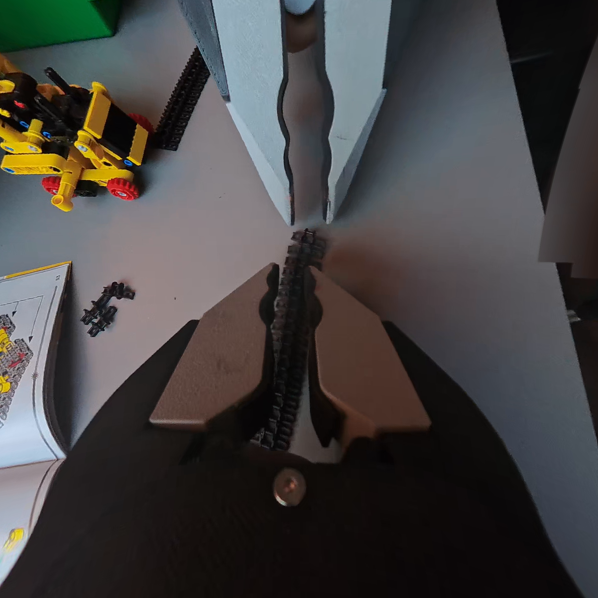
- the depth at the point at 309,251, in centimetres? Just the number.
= 16.1
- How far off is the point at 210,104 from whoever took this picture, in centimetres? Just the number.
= 19.4
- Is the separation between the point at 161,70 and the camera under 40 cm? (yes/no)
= yes
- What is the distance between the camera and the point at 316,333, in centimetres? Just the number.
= 9.2
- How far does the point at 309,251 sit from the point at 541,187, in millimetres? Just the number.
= 153
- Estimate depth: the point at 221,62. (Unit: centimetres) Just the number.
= 10.8
